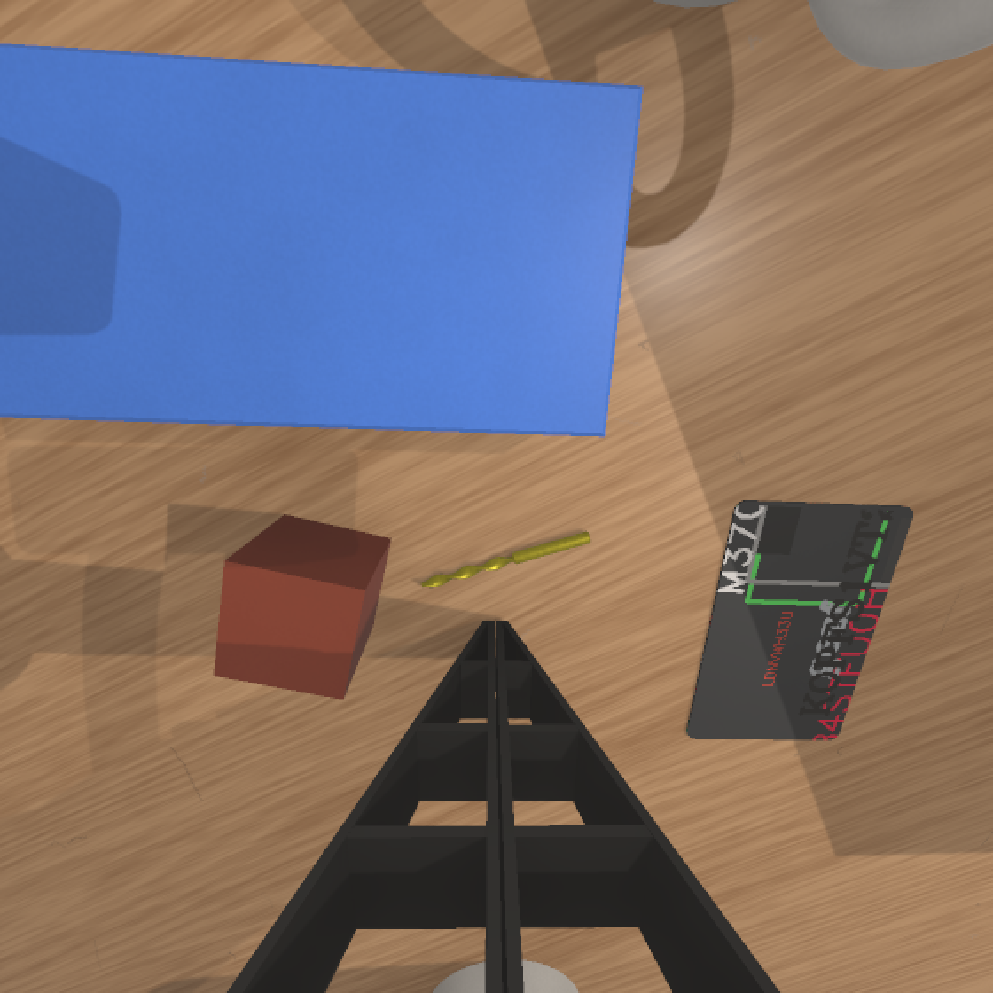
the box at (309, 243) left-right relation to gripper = left
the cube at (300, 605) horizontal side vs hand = left
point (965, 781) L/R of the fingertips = right
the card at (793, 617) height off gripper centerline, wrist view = up by 0.6 centimeters
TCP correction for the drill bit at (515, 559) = right by 0.6 centimeters, up by 2.9 centimeters
